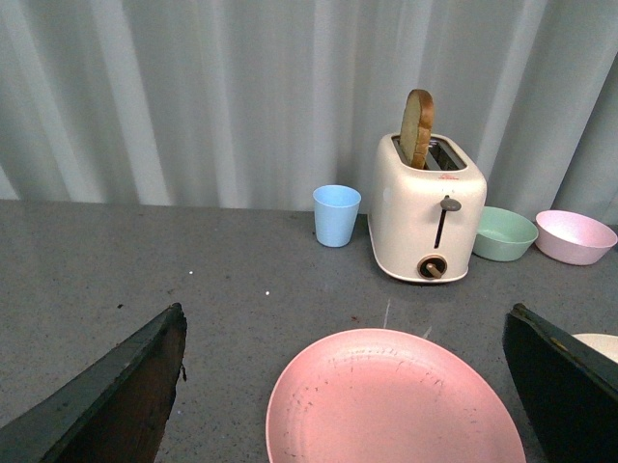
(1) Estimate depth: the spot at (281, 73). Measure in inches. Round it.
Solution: 25
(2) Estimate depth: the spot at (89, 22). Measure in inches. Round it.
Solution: 23
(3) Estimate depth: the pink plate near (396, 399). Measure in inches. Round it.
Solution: 16
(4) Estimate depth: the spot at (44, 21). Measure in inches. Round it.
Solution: 23
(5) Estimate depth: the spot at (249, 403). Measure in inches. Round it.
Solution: 15
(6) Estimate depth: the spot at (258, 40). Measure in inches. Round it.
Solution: 24
